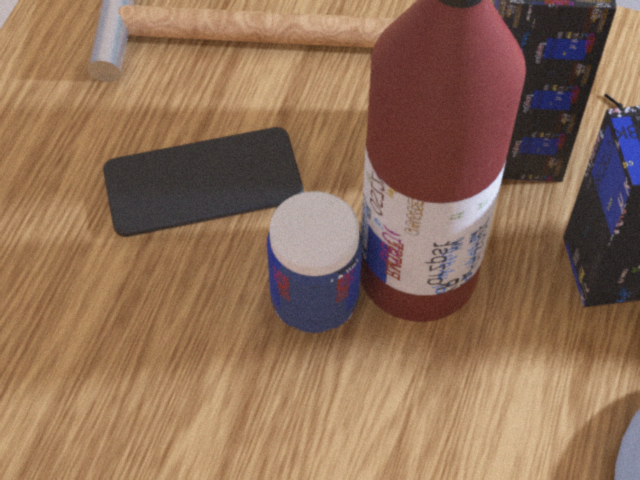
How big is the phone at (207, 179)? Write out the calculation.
True size ~ 14.5 cm
Opposite edges: (108, 200), (295, 162)
Size in pixels = sqrt((295 - 108)**2 + (200 - 162)**2) = 191 px
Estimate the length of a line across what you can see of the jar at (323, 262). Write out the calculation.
True size ~ 6.1 cm
Opposite edges: (268, 262), (360, 262)
Size in pixels = 360 - 268 = 92 px
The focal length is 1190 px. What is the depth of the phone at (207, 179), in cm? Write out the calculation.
Distance from the camera = focal length * true size / size in pixels = 1190 * 14.5 / 191 = 90.3 cm
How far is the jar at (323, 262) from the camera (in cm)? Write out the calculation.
Distance from the camera = focal length * true size / size in pixels = 1190 * 6.1 / 92 = 78.9 cm
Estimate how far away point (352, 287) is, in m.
0.812
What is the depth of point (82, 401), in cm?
82.0
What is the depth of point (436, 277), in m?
0.798
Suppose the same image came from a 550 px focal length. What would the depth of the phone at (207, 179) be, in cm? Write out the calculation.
Distance from the camera = focal length * true size / size in pixels = 550 * 14.5 / 191 = 41.8 cm
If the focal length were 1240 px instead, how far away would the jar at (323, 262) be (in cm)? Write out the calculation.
Distance from the camera = focal length * true size / size in pixels = 1240 * 6.1 / 92 = 82.2 cm
